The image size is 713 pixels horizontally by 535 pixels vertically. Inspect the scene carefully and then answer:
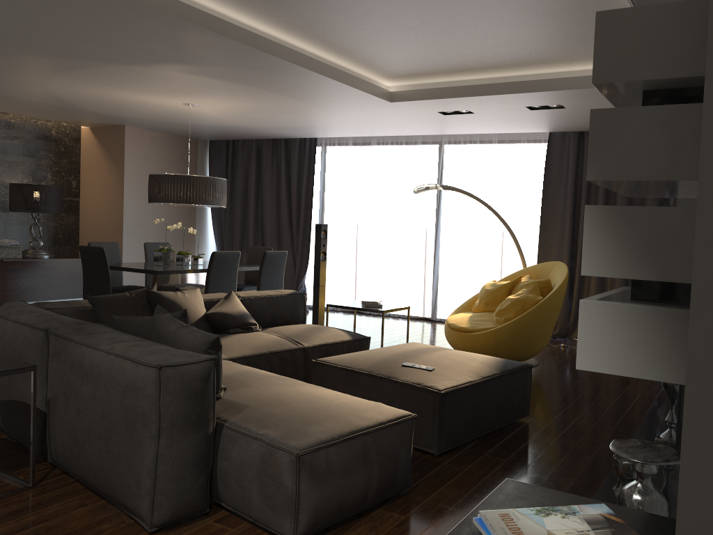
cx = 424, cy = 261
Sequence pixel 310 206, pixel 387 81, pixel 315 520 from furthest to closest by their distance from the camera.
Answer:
pixel 310 206 → pixel 387 81 → pixel 315 520

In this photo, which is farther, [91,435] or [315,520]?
[91,435]

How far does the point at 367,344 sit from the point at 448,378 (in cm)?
144

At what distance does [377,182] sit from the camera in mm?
8793

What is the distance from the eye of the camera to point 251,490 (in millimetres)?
2460

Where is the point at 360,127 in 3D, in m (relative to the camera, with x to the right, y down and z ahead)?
(-0.79, -1.67, 7.65)

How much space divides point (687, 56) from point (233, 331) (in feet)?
12.7

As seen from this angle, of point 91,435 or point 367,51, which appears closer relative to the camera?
point 91,435

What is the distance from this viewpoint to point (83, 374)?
8.89ft

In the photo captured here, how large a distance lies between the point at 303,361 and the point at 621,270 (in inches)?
138

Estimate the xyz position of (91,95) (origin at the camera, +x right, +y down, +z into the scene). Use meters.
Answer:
(-3.44, -1.72, 6.35)

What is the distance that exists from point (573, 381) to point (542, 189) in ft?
10.7

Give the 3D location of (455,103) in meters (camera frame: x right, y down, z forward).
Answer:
(0.31, -1.54, 5.96)

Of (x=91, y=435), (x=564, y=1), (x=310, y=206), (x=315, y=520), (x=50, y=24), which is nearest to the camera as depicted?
(x=315, y=520)

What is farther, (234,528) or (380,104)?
(380,104)

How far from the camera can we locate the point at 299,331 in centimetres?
467

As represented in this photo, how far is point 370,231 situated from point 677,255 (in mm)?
7899

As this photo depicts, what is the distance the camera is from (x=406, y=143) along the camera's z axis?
864 cm

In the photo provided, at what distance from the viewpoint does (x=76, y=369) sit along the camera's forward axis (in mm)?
2758

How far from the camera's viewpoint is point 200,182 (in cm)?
638

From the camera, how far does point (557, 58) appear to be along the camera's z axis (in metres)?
4.97

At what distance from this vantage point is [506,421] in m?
3.90

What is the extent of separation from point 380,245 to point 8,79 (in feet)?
15.4
